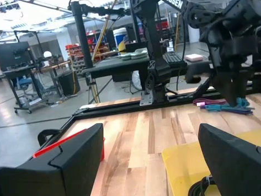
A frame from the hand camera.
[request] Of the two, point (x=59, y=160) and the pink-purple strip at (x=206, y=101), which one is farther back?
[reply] pink-purple strip at (x=206, y=101)
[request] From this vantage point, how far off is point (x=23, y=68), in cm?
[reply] 349.1
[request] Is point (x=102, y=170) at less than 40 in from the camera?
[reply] Yep.
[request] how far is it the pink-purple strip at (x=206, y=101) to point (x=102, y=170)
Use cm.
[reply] 42.7
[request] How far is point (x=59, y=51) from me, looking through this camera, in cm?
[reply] 457.4
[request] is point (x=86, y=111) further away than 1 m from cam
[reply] Nope.
